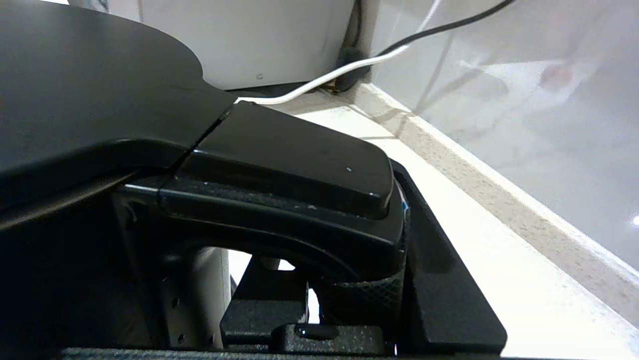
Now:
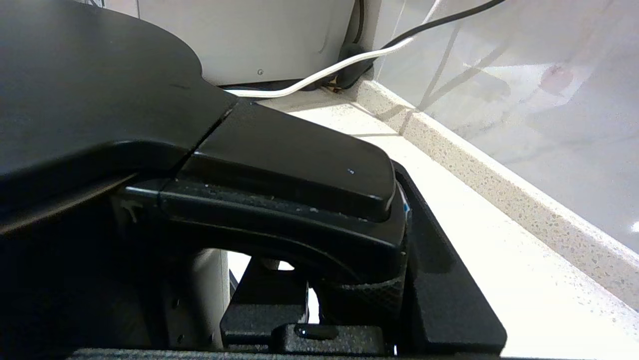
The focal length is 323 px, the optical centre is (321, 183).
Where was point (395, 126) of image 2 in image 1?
[392, 129]
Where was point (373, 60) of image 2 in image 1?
[372, 65]
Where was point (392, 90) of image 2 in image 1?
[389, 93]
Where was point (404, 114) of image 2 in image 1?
[400, 117]
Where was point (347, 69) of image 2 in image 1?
[345, 74]
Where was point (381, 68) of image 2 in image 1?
[378, 71]
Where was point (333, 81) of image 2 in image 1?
[332, 84]
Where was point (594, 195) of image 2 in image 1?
[580, 201]
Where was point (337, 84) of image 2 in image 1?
[335, 86]
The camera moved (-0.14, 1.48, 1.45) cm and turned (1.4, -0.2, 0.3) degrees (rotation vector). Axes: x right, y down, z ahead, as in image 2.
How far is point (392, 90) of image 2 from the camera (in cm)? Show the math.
In image 1: (389, 93)
Lens distortion: small
Corrected for the turn = (389, 93) rotated by (-1.4, 0.2, -0.3) degrees = (389, 101)
Parallax in y = 101 - 90 = 11 px
Pixels from centre = 101 - 183 = -82 px
Depth = (focal length * move down - pixels from centre * move ahead) / parallax = (323 * 1.48 - (-82) * 1.45) / 11 = (478.04 - (-118.9)) / 11 = 596.94 / 11 = 54.3 cm
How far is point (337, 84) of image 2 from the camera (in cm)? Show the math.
In image 1: (335, 86)
Lens distortion: small
Corrected for the turn = (335, 86) rotated by (-1.4, 0.2, -0.3) degrees = (336, 94)
Parallax in y = 94 - 84 = 10 px
Pixels from centre = 94 - 183 = -89 px
Depth = (focal length * move down - pixels from centre * move ahead) / parallax = (323 * 1.48 - (-89) * 1.45) / 10 = (478.04 - (-129.05)) / 10 = 607.09 / 10 = 60.7 cm
